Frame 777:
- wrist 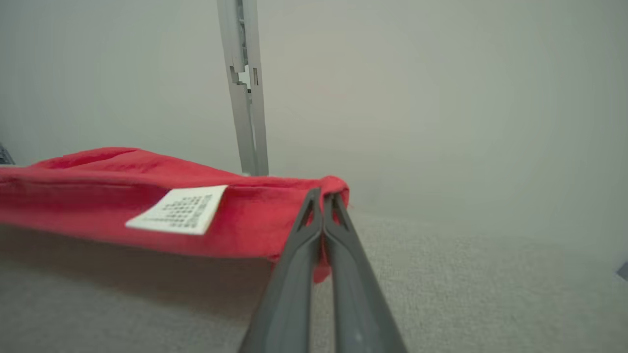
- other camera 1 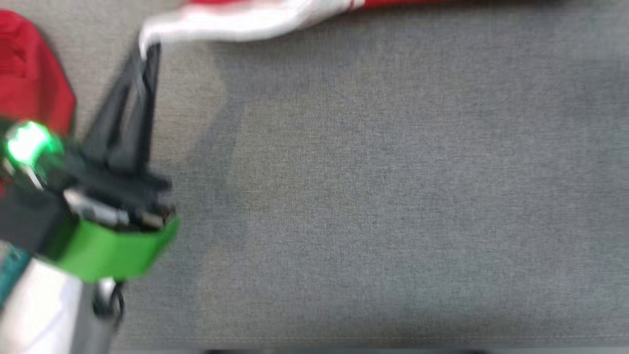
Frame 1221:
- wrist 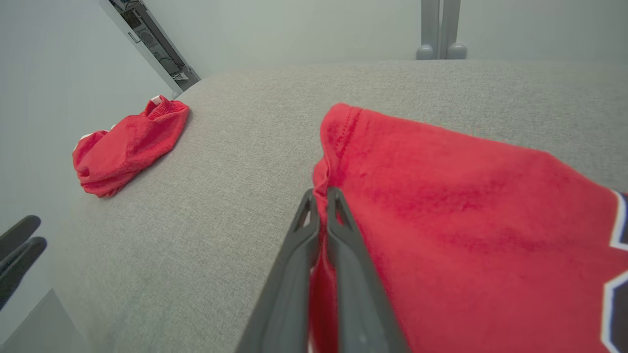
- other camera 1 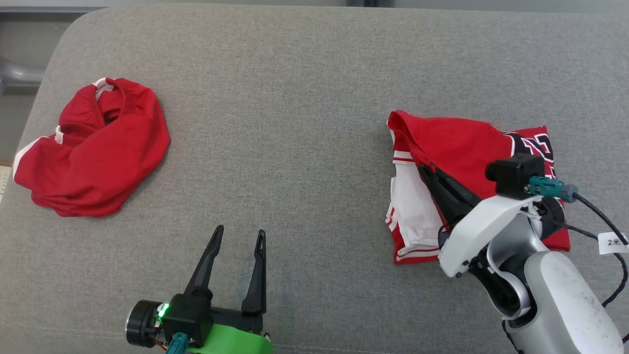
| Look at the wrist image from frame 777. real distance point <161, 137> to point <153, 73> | 16.2 cm |
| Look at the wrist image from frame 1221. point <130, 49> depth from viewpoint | 75.1 cm |
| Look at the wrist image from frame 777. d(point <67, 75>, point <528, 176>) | 115.2 cm |
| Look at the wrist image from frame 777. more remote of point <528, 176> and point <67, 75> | point <67, 75> |
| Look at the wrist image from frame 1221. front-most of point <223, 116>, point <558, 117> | point <558, 117> |
